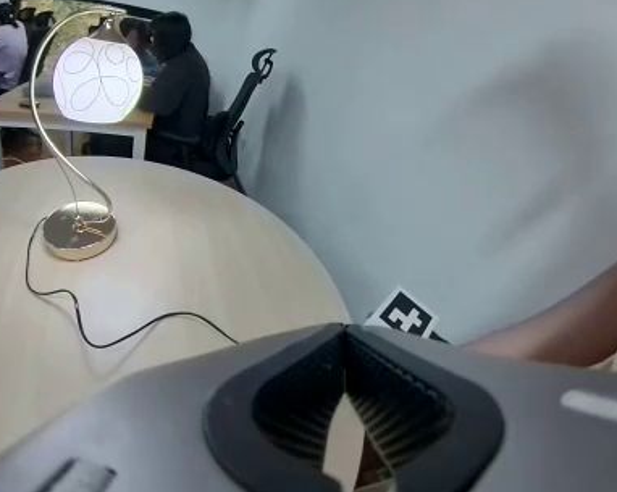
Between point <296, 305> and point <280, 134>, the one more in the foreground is point <296, 305>.
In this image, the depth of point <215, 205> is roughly 641 millimetres.
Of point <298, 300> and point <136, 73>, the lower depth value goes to point <136, 73>.
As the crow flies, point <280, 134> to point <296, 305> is 1213 millimetres.
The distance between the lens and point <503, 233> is 487 millimetres.
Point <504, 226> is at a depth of 482 millimetres.
